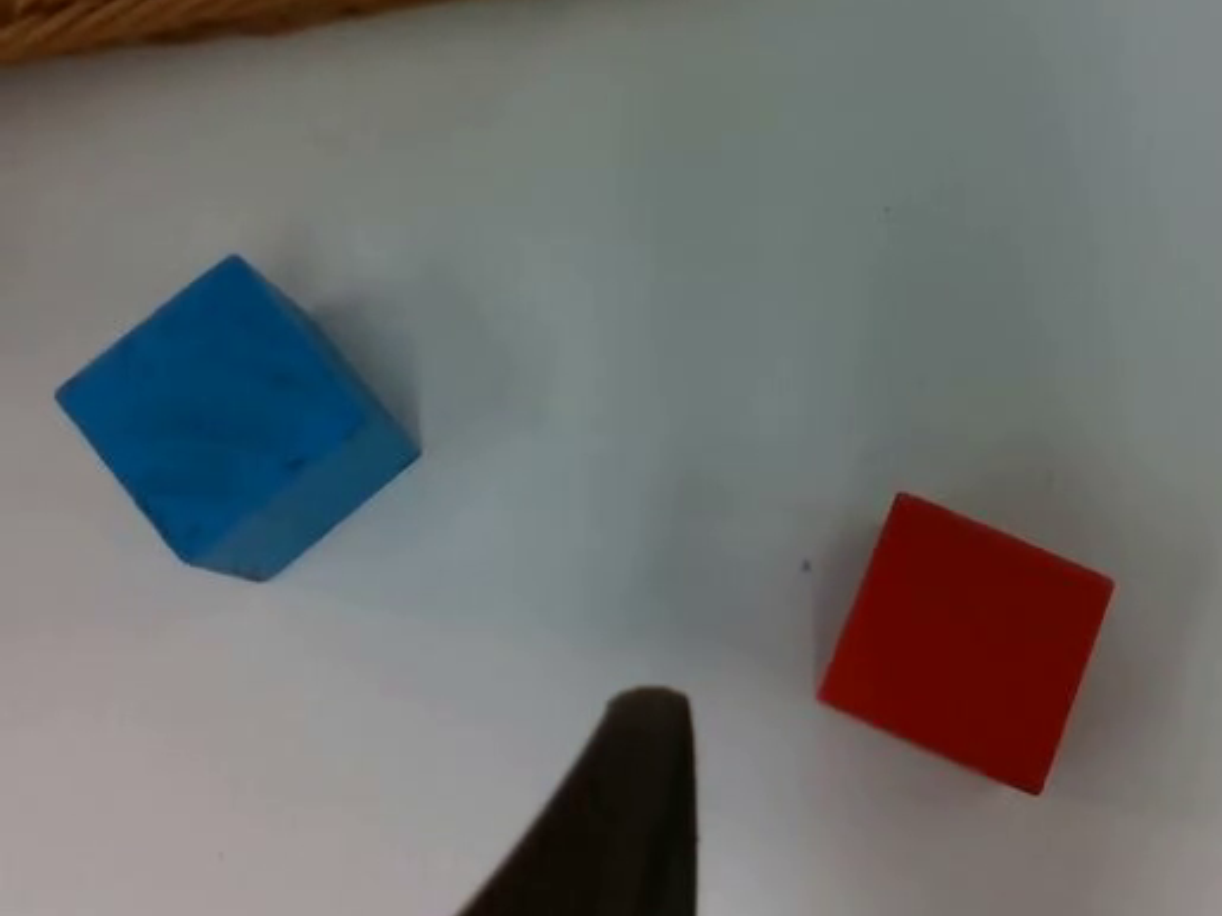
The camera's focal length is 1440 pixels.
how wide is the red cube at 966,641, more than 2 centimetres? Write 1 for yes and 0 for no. 1
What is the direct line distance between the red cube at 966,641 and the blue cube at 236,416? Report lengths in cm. 16.1 centimetres
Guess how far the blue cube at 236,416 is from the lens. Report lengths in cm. That's 31.0 centimetres.
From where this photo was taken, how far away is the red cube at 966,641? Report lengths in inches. 11.4 inches or so.
